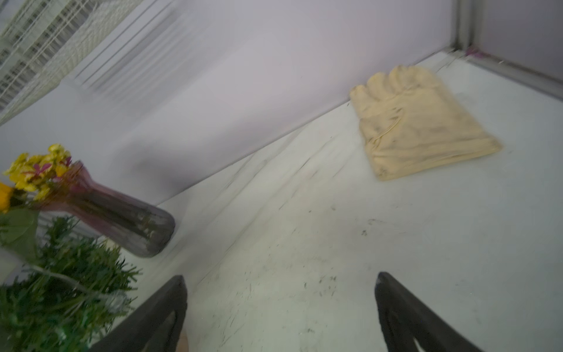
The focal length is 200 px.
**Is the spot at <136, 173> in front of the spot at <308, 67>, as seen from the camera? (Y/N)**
N.

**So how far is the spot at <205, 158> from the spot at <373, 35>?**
47 centimetres.

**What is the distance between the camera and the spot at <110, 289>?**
19 centimetres.

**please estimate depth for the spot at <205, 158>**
54 centimetres.

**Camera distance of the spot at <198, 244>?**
39 centimetres.

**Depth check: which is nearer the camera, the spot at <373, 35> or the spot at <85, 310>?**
The spot at <85, 310>.

